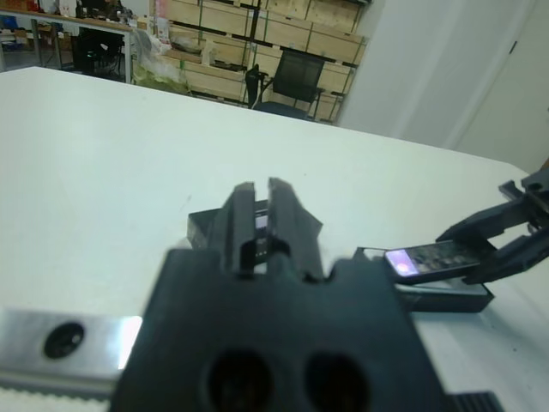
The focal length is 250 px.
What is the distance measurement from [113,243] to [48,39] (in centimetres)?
422.2

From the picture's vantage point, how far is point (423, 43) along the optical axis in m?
2.074

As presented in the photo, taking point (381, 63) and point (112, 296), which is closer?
point (112, 296)

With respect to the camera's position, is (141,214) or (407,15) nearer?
(141,214)

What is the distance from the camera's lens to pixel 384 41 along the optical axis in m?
2.126

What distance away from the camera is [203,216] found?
0.205 m

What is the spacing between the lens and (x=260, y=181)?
0.340 m

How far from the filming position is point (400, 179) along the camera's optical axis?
45.1cm

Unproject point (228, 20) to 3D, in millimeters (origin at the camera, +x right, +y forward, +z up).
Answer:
(-287, 2354, 1748)

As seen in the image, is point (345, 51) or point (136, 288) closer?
point (136, 288)

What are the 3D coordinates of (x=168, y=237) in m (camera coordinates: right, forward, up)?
(-0.078, 0.216, -0.026)

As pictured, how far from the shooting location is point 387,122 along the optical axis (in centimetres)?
237.3

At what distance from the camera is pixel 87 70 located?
2.898 meters

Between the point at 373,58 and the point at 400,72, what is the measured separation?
26.1 cm

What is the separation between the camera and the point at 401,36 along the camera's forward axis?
208.5 cm

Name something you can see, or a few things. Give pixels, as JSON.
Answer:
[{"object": "lid", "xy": [202, 226]}]

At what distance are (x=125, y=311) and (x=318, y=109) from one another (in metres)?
2.715

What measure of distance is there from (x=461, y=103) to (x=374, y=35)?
38.34 inches
